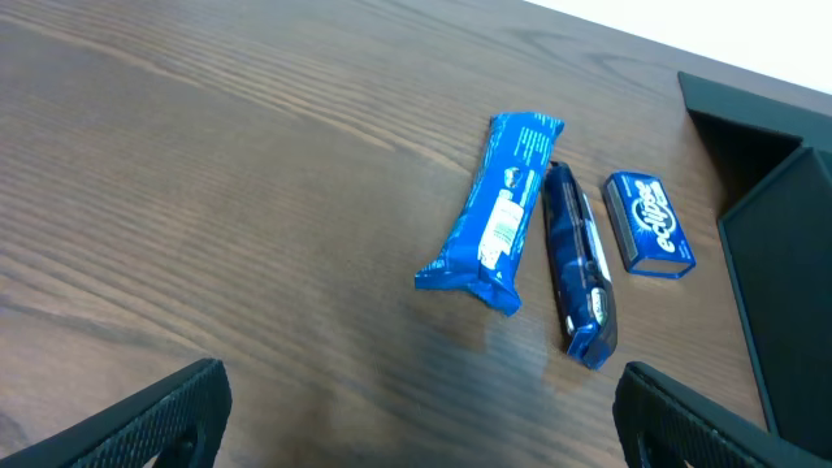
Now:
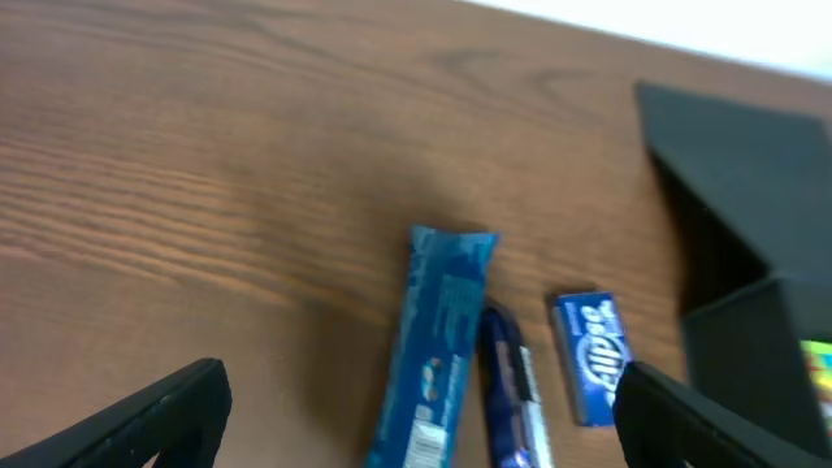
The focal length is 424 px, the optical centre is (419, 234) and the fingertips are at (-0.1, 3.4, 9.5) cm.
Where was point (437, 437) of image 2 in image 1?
[516, 209]
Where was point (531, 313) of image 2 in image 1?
[588, 192]
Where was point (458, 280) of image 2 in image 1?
[533, 132]
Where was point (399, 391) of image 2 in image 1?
[485, 183]
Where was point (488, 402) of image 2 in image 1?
[550, 232]
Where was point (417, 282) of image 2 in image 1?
[500, 131]
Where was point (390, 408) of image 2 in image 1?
[477, 193]
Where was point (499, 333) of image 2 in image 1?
[565, 177]
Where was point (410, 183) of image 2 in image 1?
[490, 98]
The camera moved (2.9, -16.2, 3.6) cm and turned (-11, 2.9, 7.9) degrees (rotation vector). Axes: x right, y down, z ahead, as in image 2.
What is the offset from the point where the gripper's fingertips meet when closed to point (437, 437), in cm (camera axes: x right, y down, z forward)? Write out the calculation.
Match in image 1: (516, 209)
Lens distortion: small
Without the rotation = (516, 209) rotated by (11, -2.9, -7.9) degrees = (486, 114)
Shift in y = 114 − 437 = -323 px
Pixels from centre = 114 − 234 = -120 px
Depth = (focal length × move down − pixels from centre × move ahead) / shift = (424 × (-16.2) − (-120) × 3.6) / (-323) = (-6868.8 − (-432)) / (-323) = -6436.8 / (-323) = 19.9 cm
Right of the camera = (x − centre x) × depth / focal length = (437 − 419) × 19.9 / 424 = 0.8 cm
Down from the camera = (y − centre y) × depth / focal length = (437 − 234) × 19.9 / 424 = 9.5 cm
Offset = (right, down, depth) − fingertips = (0.8, 9.5, 19.9) − (-0.1, 3.4, 9.5) = (0.9, 6.1, 10.4) cm
Would the fingertips close on that exact spot? no
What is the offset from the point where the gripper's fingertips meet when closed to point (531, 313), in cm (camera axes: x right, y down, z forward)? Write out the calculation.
Match in image 1: (588, 192)
Lens distortion: small
Without the rotation = (588, 192) rotated by (11, -2.9, -7.9) degrees = (557, 87)
Shift in y = 87 − 313 = -226 px
Pixels from centre = 87 − 234 = -147 px
Depth = (focal length × move down − pixels from centre × move ahead) / shift = (424 × (-16.2) − (-147) × 3.6) / (-226) = (-6868.8 − (-529.2)) / (-226) = -6339.6 / (-226) = 28.1 cm
Right of the camera = (x − centre x) × depth / focal length = (531 − 419) × 28.1 / 424 = 7.4 cm
Down from the camera = (y − centre y) × depth / focal length = (313 − 234) × 28.1 / 424 = 5.2 cm
Offset = (right, down, depth) − fingertips = (7.4, 5.2, 28.1) − (-0.1, 3.4, 9.5) = (7.5, 1.8, 18.6) cm
Would the fingertips close on that exact spot? no
